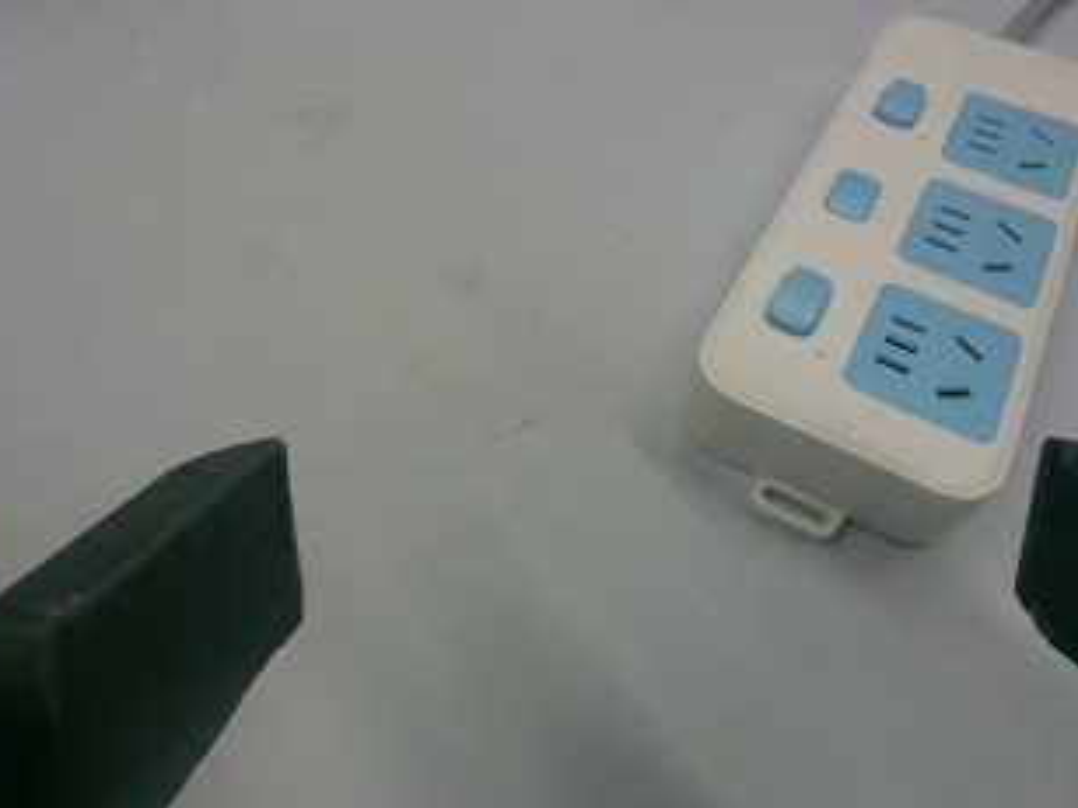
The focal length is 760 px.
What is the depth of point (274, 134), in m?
0.25
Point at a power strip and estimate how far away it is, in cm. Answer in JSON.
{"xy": [873, 344], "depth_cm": 17.3}
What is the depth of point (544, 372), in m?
0.20
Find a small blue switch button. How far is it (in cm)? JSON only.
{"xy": [796, 309], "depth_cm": 17.6}
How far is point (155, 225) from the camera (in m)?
0.23
